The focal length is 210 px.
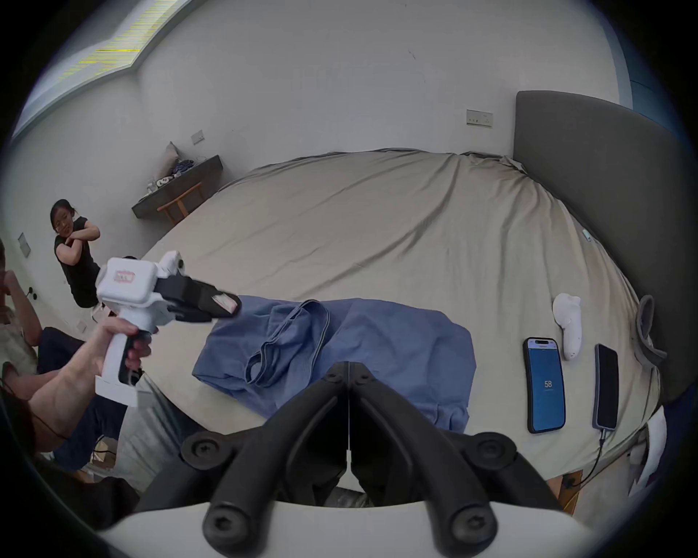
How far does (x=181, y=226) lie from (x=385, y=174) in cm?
107.7

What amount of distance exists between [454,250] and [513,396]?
0.306m

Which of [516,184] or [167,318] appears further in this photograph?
[516,184]

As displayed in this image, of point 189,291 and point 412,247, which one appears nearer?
point 189,291

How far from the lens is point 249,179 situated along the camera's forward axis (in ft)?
3.901

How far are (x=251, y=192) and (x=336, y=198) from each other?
1.843 ft

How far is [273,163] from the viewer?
1.395 meters

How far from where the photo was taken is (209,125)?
115.4 cm

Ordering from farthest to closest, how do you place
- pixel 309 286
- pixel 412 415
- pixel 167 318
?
pixel 309 286
pixel 167 318
pixel 412 415

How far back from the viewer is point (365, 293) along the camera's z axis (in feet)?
1.184

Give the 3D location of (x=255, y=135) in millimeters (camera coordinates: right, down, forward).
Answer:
(-709, -1100, 1224)

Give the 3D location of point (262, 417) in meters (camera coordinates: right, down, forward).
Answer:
(-0.118, 0.188, 0.225)

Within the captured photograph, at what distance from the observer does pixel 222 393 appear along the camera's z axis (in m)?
0.251

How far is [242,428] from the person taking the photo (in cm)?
21.1

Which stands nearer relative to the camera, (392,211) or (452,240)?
(452,240)

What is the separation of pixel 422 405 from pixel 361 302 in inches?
6.13

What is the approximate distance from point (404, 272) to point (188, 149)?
7.461 feet

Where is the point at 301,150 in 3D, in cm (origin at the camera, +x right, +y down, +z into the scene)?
(-34.2, -93.3, 128.7)

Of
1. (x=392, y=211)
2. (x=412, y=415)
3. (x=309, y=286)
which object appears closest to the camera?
(x=412, y=415)

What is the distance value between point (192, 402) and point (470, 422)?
41.5 cm

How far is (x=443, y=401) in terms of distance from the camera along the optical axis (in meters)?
0.173

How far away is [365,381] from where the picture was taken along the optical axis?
0.086 meters

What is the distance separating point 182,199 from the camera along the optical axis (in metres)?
1.141
